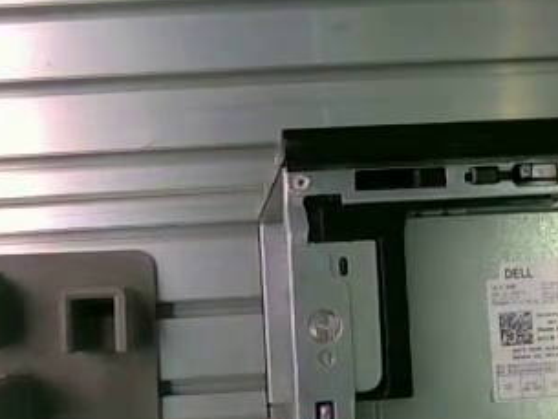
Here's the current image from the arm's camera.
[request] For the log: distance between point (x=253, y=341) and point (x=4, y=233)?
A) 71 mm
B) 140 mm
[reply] B) 140 mm
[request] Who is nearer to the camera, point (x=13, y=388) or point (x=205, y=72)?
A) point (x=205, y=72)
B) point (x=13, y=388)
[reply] B) point (x=13, y=388)
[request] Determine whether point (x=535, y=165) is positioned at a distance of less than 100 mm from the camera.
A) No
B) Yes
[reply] A) No
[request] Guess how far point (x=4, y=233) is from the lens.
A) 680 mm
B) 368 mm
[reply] B) 368 mm
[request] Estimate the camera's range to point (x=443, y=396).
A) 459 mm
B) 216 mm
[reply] B) 216 mm
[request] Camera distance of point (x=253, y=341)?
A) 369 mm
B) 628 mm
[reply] A) 369 mm
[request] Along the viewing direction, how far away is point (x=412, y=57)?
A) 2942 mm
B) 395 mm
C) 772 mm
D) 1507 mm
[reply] B) 395 mm
